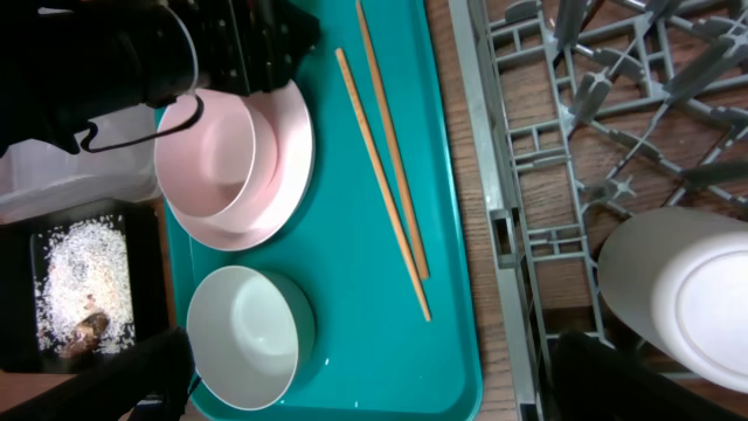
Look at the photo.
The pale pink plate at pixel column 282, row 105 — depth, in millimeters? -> It's roughly 334 mm from the lens.
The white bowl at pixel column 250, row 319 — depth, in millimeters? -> It's roughly 367 mm from the lens.
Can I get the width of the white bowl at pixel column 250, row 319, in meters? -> That'd be about 0.113 m.
